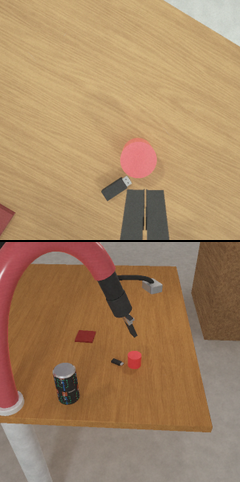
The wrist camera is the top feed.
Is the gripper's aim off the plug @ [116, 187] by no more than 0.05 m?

No.

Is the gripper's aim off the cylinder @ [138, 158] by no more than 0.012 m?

No.

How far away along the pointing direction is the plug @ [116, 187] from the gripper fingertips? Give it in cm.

9.7 cm.

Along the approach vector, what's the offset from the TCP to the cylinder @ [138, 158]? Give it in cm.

8.6 cm.

